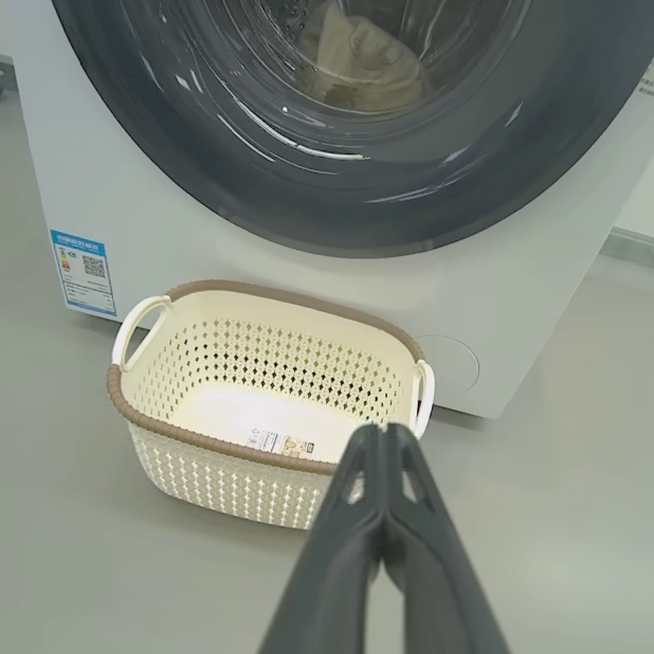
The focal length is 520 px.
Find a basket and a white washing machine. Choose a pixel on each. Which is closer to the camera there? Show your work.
Basket: at (264, 367), depth ≈ 62.7 cm
White washing machine: at (371, 152), depth ≈ 47.0 cm
Comparison: 47.0 < 62.7
Closer: white washing machine
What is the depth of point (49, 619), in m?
0.414
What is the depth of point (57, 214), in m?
0.553
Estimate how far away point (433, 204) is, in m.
0.449
